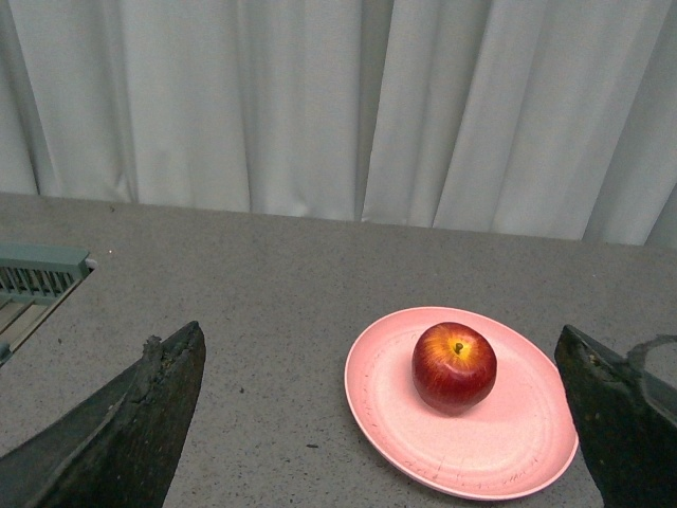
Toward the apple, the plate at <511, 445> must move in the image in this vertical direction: up.
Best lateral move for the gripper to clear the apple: left.
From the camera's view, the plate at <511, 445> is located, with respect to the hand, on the right.
